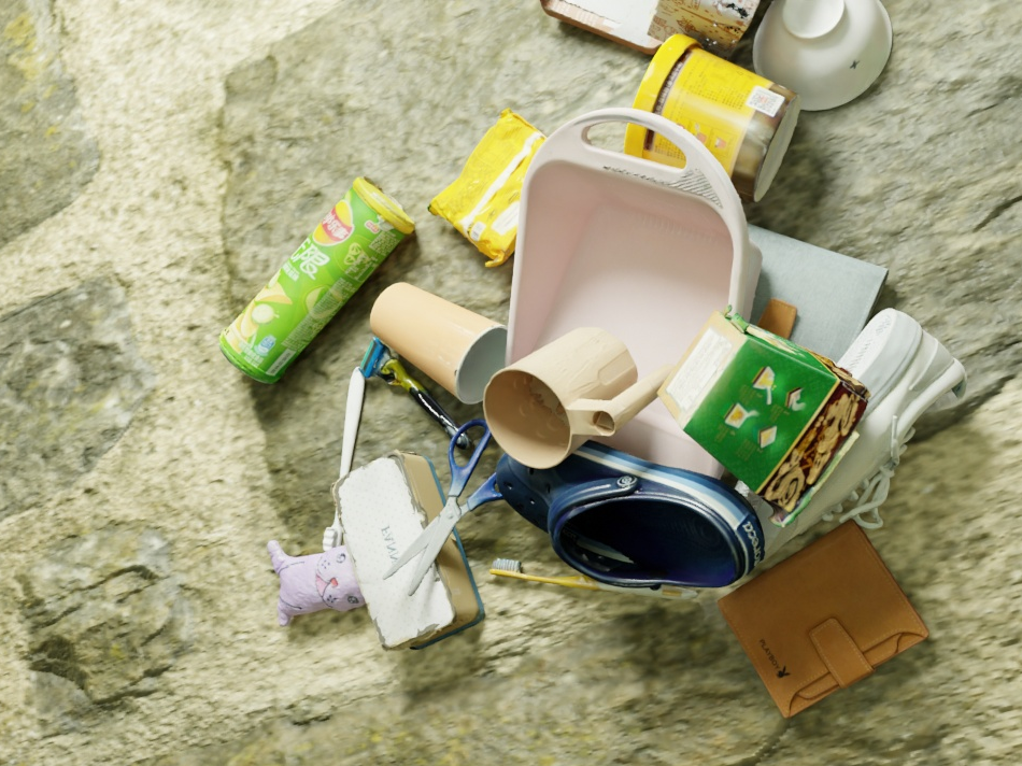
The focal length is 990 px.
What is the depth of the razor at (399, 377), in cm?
92.9
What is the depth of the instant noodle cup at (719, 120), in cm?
82.2
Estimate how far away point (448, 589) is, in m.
0.86
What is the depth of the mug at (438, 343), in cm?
90.5
